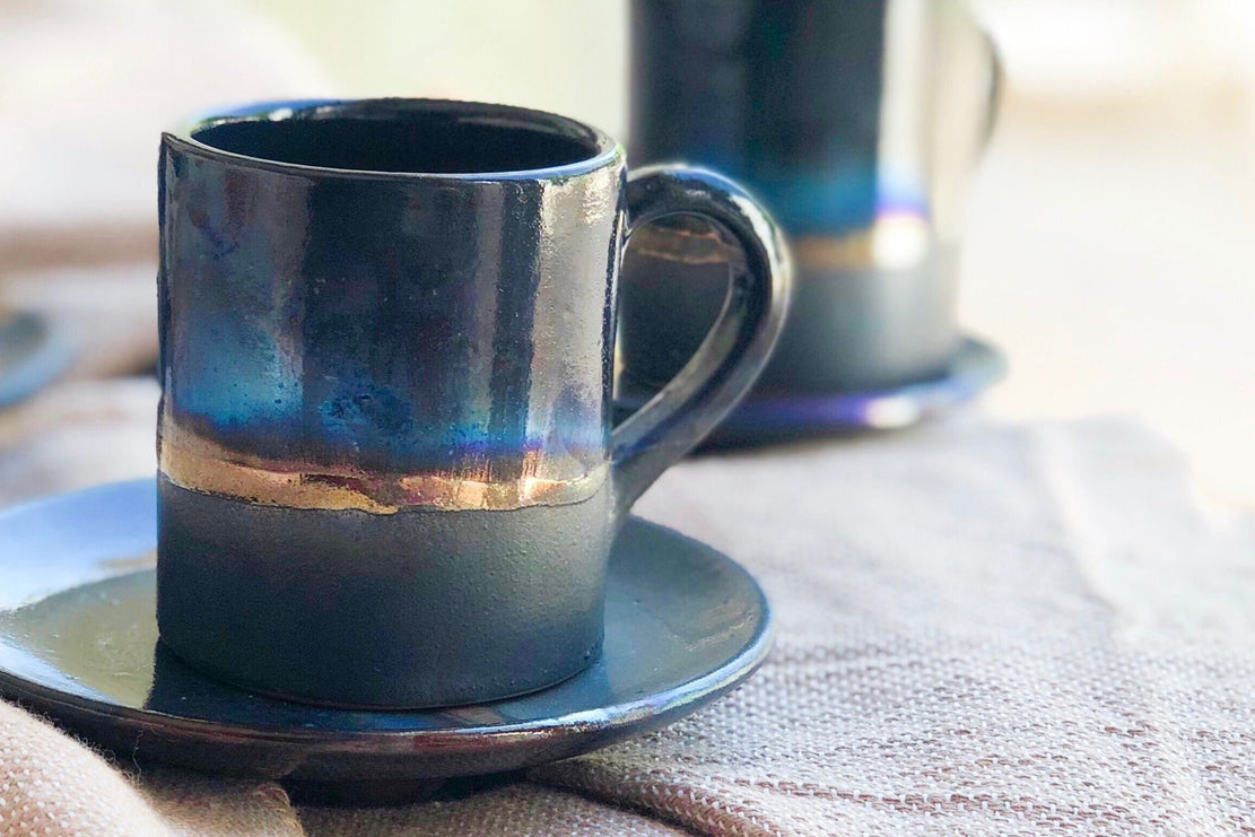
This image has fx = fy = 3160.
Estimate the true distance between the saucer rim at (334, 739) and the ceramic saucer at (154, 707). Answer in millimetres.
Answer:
29
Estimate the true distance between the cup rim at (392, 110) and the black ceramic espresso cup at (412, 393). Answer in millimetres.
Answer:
62
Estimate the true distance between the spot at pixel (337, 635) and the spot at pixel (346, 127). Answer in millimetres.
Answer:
84
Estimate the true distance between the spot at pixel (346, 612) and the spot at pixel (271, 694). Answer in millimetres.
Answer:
17
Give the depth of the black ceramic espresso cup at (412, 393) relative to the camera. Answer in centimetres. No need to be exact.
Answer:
43
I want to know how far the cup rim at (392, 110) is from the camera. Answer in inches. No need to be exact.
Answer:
19
